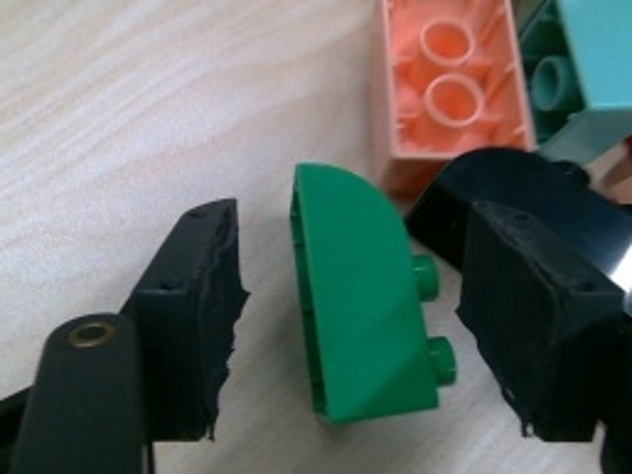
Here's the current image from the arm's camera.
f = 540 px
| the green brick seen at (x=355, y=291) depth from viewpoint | 0.10m |
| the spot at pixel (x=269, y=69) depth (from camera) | 0.14m |
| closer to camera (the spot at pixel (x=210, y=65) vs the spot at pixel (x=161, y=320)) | the spot at pixel (x=161, y=320) |
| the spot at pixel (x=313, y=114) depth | 0.14m |
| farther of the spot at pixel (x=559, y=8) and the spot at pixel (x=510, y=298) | the spot at pixel (x=559, y=8) |
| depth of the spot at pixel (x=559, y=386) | 0.07m |
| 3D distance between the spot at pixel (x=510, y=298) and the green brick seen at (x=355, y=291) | 0.03m |
